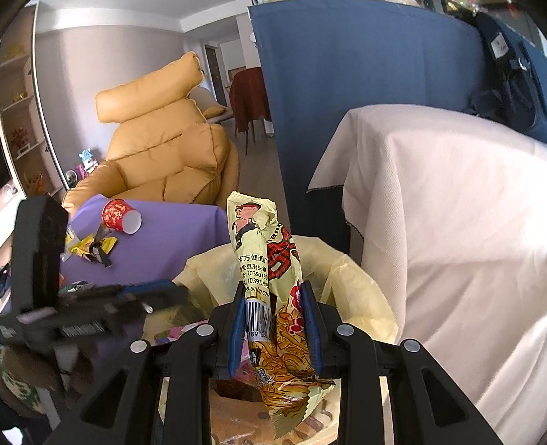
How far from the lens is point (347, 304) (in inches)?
6.88

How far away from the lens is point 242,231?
5.05 inches

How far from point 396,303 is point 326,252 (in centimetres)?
10.6

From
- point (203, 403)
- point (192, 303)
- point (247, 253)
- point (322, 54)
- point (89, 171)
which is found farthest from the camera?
point (89, 171)

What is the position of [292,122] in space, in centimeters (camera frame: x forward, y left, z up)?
(45.2, -4.1, 21.8)

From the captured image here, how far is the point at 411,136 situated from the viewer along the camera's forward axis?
20.1 cm

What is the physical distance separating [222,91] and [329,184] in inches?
175.84

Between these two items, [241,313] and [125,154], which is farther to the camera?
[125,154]

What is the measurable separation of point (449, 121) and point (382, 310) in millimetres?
280

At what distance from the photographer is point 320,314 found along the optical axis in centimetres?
8.9

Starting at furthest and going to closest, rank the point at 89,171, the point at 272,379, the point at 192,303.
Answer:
1. the point at 89,171
2. the point at 192,303
3. the point at 272,379

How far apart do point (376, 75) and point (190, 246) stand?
494mm

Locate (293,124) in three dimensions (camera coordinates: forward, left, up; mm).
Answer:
(455, -43, 214)

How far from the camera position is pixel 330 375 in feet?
0.207

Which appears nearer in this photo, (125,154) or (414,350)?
(414,350)

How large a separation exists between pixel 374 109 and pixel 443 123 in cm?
12.1

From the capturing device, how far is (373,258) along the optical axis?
0.780 feet

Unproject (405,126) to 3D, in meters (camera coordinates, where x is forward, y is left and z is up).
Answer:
(0.211, -0.154, 0.115)

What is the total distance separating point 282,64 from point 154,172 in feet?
2.580

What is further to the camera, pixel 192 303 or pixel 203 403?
pixel 192 303

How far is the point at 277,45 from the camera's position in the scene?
1.147ft

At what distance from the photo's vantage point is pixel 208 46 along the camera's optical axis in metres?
4.065

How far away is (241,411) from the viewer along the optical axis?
103mm
